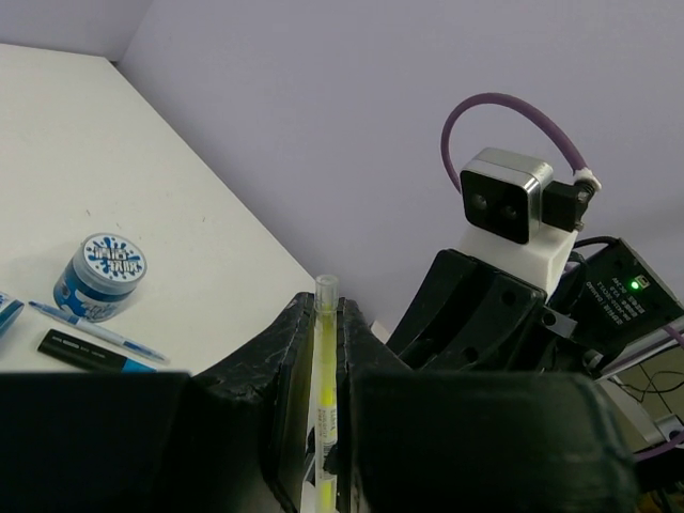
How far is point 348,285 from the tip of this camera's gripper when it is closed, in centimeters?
67.2

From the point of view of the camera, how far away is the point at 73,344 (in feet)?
1.28

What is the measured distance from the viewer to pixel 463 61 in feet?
2.09

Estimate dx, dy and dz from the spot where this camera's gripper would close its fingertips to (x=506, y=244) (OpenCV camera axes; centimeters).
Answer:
(9.4, -2.5, 7.6)

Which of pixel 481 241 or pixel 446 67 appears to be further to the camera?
pixel 446 67

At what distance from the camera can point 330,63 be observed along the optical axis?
2.280 ft

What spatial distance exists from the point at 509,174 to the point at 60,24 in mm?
752

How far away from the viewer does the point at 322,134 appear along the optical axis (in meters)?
0.74

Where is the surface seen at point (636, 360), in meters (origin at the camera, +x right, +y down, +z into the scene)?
(0.476, 0.162, 0.672)

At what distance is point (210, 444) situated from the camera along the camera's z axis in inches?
1.63

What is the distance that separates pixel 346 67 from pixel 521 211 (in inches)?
22.49

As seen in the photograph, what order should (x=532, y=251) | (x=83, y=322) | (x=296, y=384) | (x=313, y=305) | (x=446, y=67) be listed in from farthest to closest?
(x=446, y=67) → (x=83, y=322) → (x=532, y=251) → (x=313, y=305) → (x=296, y=384)

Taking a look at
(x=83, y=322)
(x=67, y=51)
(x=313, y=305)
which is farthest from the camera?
(x=67, y=51)

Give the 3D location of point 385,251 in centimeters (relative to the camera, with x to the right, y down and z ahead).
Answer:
(8.0, -1.6, 77.7)

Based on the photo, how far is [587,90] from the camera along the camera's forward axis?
60.1 centimetres

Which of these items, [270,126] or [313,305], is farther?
[270,126]

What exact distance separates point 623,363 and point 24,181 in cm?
89.0

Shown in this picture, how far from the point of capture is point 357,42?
672 millimetres

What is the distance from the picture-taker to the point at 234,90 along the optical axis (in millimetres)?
756

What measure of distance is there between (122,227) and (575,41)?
670 mm

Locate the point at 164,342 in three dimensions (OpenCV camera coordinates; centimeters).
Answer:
(-20.2, 9.3, 47.5)

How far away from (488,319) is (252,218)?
623 millimetres

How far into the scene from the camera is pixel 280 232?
82.3cm

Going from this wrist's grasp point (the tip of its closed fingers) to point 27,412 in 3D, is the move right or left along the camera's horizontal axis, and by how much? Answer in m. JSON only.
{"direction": "left", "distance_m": 0.018}

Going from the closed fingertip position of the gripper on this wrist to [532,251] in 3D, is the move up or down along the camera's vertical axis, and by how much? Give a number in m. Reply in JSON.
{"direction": "up", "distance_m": 0.021}

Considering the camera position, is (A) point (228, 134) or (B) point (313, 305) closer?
(B) point (313, 305)

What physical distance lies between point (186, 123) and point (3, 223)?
1.454 feet
